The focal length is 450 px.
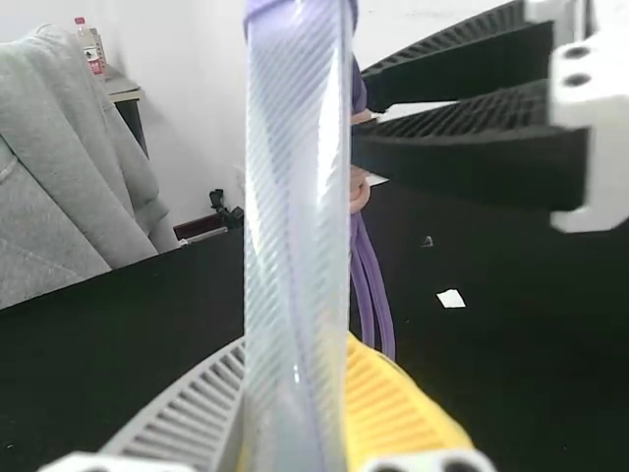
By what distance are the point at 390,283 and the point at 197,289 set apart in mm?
221

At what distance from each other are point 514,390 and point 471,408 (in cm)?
4.7

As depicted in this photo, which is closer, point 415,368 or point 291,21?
point 291,21

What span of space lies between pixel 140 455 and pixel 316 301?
59 millimetres

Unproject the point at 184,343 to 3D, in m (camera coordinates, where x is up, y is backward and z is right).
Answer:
(-0.109, -0.435, -0.116)

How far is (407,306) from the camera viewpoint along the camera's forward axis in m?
0.48

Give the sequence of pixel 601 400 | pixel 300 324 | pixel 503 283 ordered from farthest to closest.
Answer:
pixel 503 283
pixel 601 400
pixel 300 324

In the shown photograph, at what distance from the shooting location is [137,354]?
42.5 centimetres

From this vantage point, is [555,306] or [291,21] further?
[555,306]

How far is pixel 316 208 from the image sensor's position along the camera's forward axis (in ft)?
0.43

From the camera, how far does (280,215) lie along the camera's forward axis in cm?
13.5

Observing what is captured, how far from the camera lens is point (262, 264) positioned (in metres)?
0.14

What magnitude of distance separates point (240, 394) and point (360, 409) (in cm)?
3.5

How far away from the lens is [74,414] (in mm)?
367

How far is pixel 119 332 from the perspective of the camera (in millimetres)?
450

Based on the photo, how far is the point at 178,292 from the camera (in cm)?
50.6

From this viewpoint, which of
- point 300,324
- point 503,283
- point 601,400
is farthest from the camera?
point 503,283

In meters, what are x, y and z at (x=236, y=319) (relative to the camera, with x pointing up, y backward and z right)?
(-0.091, -0.465, -0.070)

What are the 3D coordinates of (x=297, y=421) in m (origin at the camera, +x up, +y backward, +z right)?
(-0.055, -0.130, -0.002)

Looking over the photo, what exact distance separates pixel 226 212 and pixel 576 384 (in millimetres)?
1720

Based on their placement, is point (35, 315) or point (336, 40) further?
point (35, 315)

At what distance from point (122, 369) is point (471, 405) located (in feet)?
1.00

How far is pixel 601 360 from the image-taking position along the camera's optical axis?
0.41m
